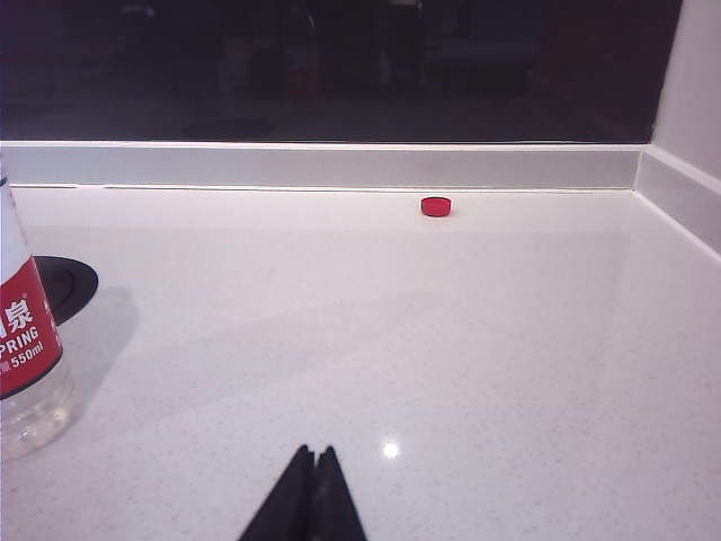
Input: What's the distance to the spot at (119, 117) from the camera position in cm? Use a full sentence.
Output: In this image, the depth of the spot at (119, 117) is roughly 64.0 cm.
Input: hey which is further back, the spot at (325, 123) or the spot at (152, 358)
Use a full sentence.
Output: Between the spot at (325, 123) and the spot at (152, 358), the greater distance from the camera belongs to the spot at (325, 123).
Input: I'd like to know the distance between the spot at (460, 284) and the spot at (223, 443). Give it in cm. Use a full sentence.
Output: Measured in 3D, the distance from the spot at (460, 284) to the spot at (223, 443) is 22.5 cm.
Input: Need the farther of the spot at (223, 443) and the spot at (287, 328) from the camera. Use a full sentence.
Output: Depth comparison of the spot at (223, 443) and the spot at (287, 328): the farther is the spot at (287, 328).
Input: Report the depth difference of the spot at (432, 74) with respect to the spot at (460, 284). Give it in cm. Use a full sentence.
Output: Taking the spot at (460, 284) as the reference, the spot at (432, 74) is farther away by 19.7 cm.
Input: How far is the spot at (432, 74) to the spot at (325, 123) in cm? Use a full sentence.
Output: The estimated distance from the spot at (325, 123) to the spot at (432, 74) is 14.1 cm.
